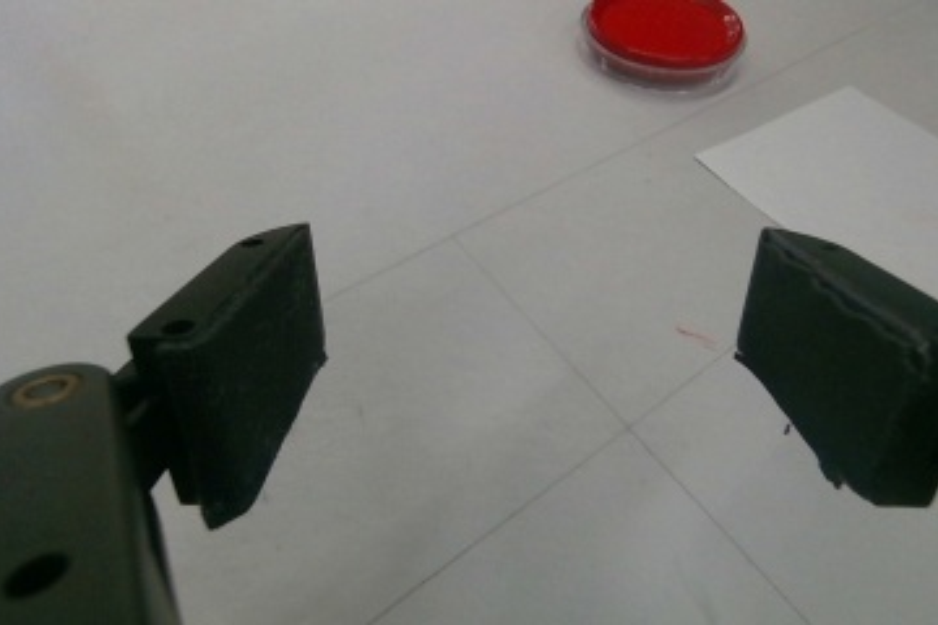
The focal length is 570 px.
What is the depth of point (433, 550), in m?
0.144
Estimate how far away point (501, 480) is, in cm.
15.5
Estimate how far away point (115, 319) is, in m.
0.181
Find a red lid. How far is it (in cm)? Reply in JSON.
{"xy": [665, 32], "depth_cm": 27.2}
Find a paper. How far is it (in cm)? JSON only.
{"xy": [853, 178], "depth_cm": 23.3}
